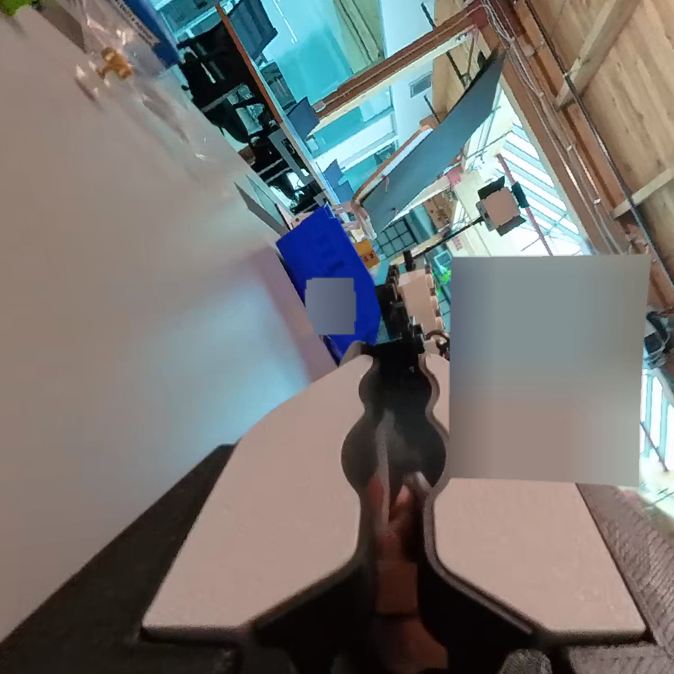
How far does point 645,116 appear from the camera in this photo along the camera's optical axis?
419.8 cm

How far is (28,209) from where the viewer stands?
0.233 metres

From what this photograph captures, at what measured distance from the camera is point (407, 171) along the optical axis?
1.168 metres

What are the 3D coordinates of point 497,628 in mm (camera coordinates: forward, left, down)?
(59, -22, 39)

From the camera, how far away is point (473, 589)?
2.43 inches

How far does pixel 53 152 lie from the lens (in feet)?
0.941

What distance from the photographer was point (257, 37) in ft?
12.251

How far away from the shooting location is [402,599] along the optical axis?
0.196 m

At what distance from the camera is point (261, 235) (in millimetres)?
745

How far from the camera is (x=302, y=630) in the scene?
0.063m
